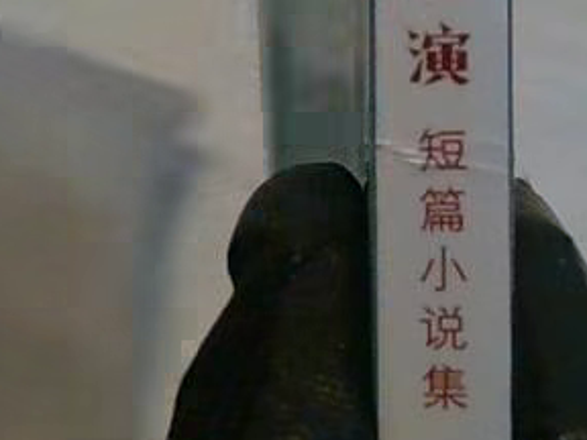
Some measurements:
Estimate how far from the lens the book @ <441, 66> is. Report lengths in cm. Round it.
6 cm

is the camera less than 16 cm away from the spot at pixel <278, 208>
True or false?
true

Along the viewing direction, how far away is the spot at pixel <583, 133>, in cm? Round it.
43 cm

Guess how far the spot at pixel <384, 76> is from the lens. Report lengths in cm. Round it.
6 cm

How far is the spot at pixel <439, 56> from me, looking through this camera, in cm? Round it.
6 cm

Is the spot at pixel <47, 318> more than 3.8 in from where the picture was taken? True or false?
true

